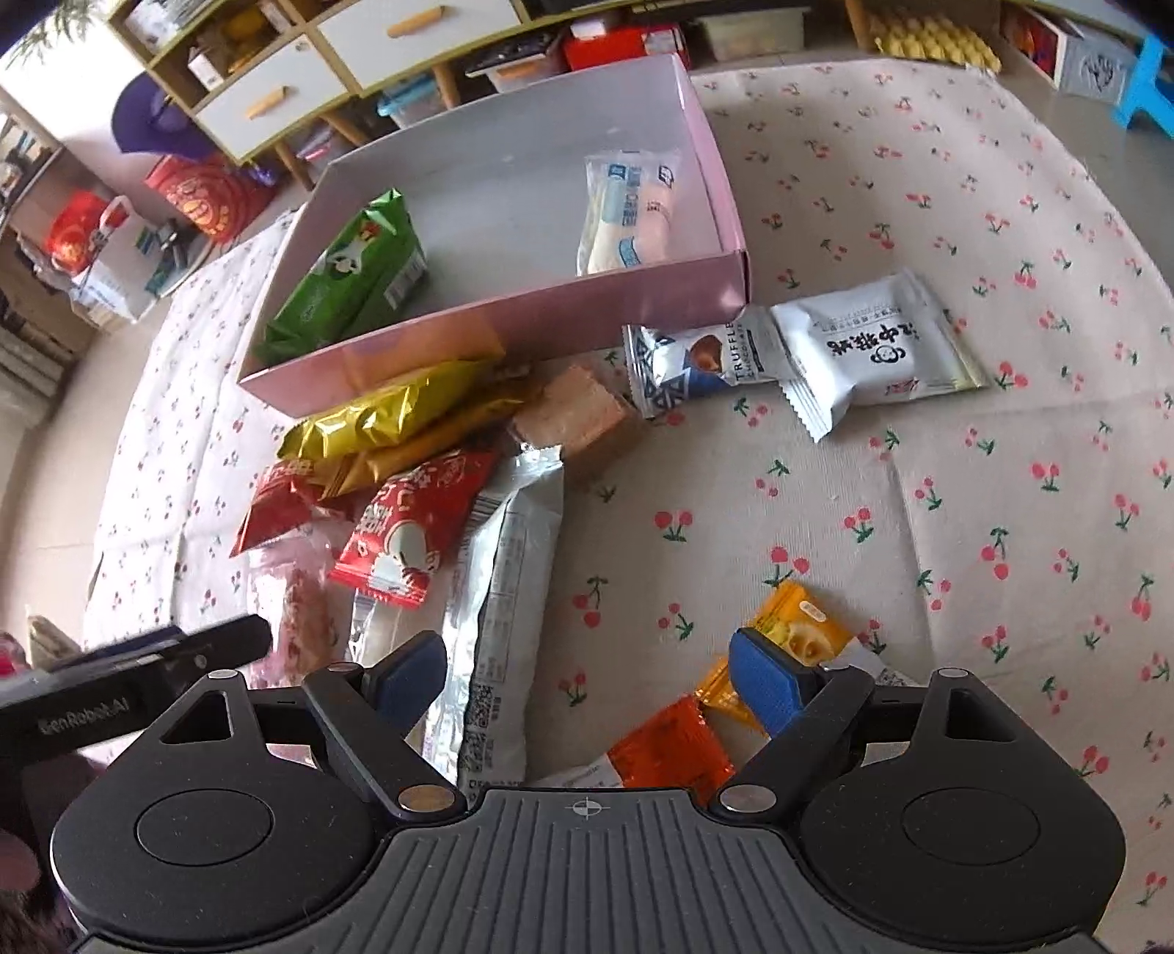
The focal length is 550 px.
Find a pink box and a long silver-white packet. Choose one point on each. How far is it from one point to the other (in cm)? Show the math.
Pink box: pixel (478, 344), depth ≈ 22.6 cm
Long silver-white packet: pixel (499, 624), depth ≈ 17.3 cm
Offset across the image ≈ 10.9 cm
Depth offset = 22.6 − 17.3 = 5.3 cm
Distance = √(offset across the image² + depth offset²) = √(10.9² + 5.3²) = 12.1 cm
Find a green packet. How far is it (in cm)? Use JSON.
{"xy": [352, 279], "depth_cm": 23.3}
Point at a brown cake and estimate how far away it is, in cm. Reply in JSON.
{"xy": [579, 418], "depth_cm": 20.1}
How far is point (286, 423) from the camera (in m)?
0.283
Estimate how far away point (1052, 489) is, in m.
0.152
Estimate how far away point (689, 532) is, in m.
0.194
